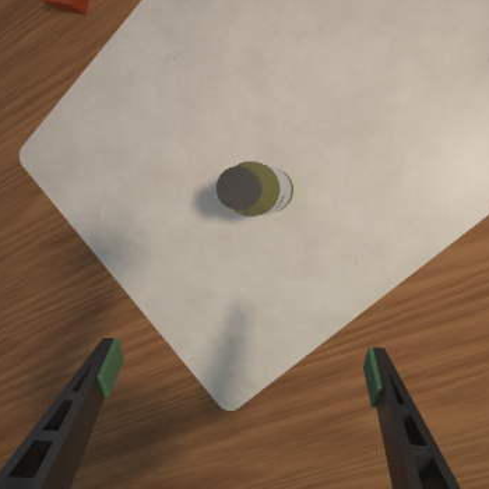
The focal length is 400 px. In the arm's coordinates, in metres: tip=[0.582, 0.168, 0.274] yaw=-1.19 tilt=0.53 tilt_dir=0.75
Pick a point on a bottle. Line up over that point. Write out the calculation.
Bottle: at (250, 189)
Going straight down, the gripper lands at: (312, 258)
Gap right in the picture ≈ -0.033 m
Gap up in the picture ≈ 0.064 m
Picture right, in the arm's axes = (cos(yaw), sin(yaw)) = (cos(-1.19), sin(-1.19)) = (0.372, -0.928)
Picture up, in the arm's axes = (-sin(yaw), cos(yaw)) = (0.928, 0.372)
Move = gap right × picture right + gap up × picture up = -0.033 × (0.372, -0.928) + 0.064 × (0.928, 0.372) = (0.047, 0.054) m
Target = tip + move = (0.582, 0.168) + (0.047, 0.054) = (0.629, 0.222) m
Length of the move = √(0.047² + 0.054²) = 0.072 m
Lined up before the move (within 0.02 m)? 0.072 ≥ 0.02, so no
